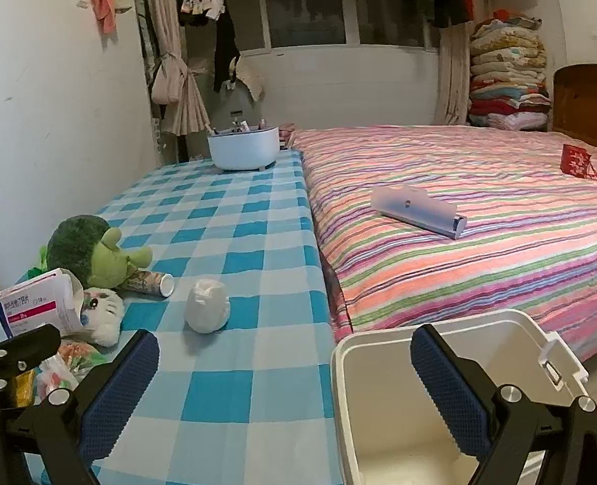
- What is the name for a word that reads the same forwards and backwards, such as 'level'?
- A word that reads the same in both directions is called a palindrome.
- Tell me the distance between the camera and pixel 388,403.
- 29.7 centimeters
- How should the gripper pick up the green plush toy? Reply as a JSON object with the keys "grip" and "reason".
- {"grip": "close gently around the body", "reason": "it is soft and will squash under pressure"}
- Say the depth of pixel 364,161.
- 86.8 centimeters
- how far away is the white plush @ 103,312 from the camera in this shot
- 27.6 centimeters
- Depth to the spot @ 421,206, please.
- 43.5 centimeters
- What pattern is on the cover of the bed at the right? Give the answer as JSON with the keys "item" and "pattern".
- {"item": "bed cover", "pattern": "multicoloured stripes"}
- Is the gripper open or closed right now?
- The gripper is open, with its two jaws spread wide apart.
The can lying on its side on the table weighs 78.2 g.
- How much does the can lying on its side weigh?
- 78.2 g
